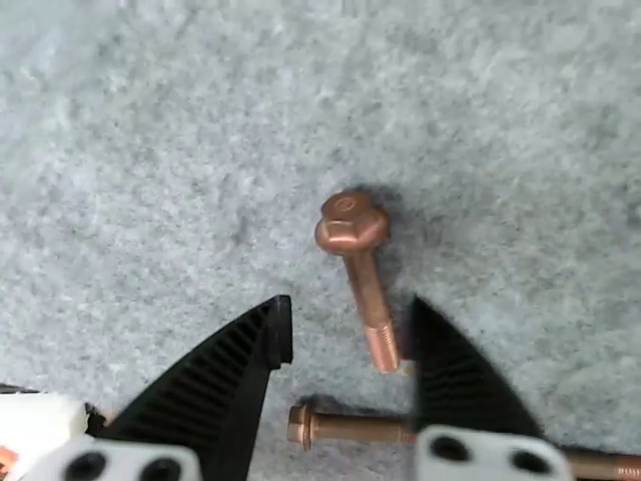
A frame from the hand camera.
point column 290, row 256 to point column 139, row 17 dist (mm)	77
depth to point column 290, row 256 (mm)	146
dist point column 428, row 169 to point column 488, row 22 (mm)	37
